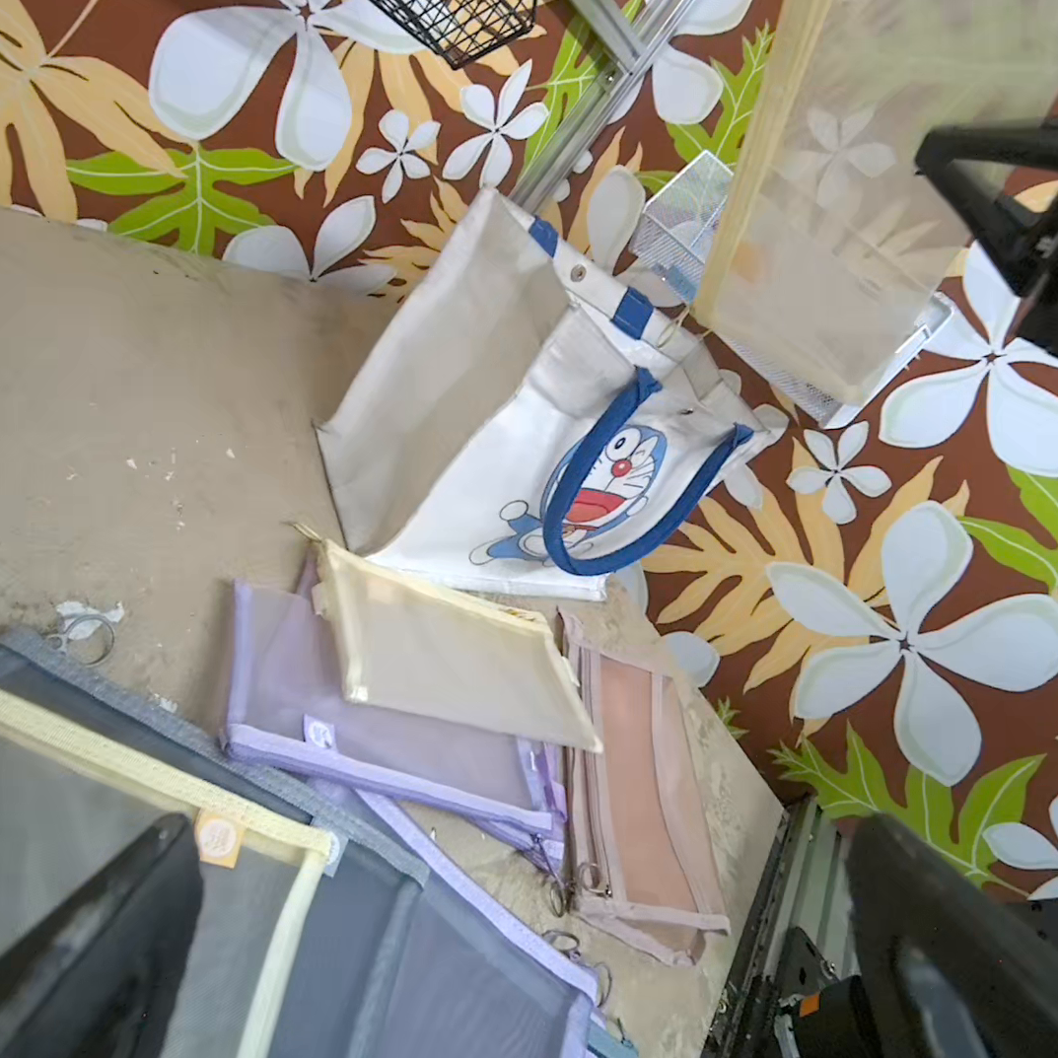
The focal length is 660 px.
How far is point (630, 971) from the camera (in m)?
0.417
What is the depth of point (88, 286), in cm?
48.4
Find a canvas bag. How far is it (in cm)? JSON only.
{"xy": [534, 431], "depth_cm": 45.6}
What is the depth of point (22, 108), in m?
0.457
